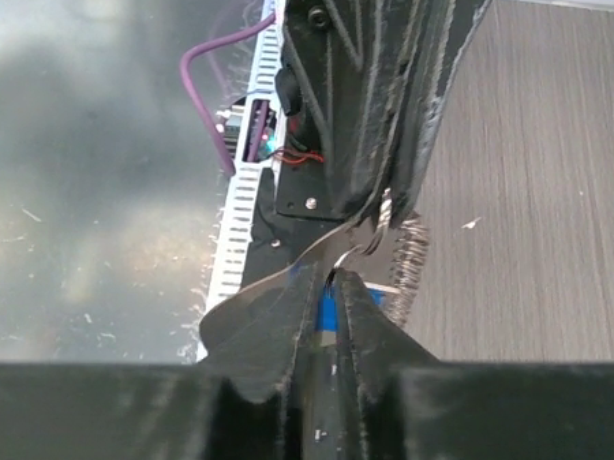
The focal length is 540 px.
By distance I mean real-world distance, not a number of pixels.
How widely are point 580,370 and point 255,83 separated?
581 millimetres

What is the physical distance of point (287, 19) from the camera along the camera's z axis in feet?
0.560

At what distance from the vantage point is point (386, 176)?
13.5 centimetres

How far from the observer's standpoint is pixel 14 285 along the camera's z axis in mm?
487

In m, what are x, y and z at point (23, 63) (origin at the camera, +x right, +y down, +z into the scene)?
(-0.308, -0.182, 0.590)

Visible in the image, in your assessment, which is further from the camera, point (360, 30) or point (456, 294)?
point (456, 294)

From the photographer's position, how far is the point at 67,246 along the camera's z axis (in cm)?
50.3

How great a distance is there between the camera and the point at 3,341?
46.7 cm

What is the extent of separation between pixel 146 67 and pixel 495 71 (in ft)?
1.284

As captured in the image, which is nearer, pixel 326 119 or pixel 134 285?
pixel 326 119

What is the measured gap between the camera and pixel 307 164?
534 millimetres

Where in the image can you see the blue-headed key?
(328, 310)

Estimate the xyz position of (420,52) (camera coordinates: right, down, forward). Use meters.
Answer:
(0.028, -0.044, 0.129)

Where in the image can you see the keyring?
(363, 247)

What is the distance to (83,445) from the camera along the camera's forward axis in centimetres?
3.3

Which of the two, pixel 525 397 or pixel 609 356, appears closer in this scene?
pixel 525 397

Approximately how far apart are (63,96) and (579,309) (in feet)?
1.838

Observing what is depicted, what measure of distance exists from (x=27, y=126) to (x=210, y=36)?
0.216 m

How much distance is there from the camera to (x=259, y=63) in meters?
0.595
